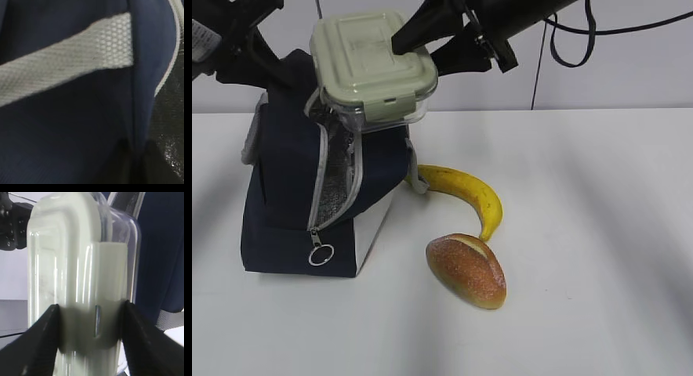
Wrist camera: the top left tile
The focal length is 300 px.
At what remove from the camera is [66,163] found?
134 mm

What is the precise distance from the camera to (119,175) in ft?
0.29

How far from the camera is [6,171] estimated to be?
0.452 feet

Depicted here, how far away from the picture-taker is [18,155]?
5.37 inches

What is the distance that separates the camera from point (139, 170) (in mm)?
98

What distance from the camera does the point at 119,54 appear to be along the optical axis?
0.11 metres

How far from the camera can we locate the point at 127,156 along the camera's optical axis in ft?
0.33

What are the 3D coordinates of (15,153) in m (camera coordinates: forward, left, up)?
(0.136, 0.032, -0.027)

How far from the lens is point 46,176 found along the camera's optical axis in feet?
0.44

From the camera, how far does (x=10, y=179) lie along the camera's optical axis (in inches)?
5.42
